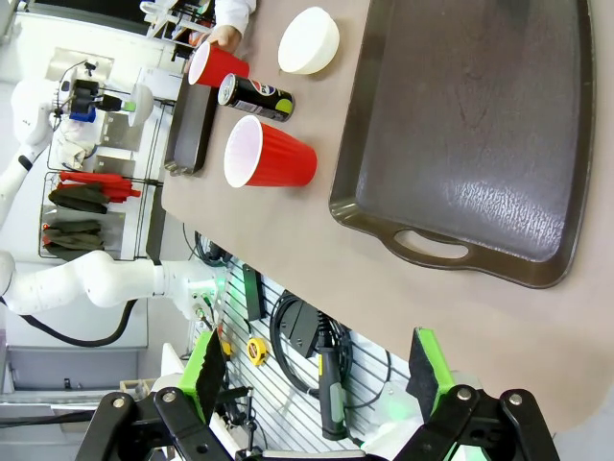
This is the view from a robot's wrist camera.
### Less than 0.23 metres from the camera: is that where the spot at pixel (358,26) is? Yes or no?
no

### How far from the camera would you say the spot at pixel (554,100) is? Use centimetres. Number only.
24.2

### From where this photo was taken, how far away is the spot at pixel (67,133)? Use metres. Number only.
3.136

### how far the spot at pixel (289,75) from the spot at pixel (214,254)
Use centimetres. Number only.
59.0

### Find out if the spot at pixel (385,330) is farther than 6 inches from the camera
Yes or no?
yes

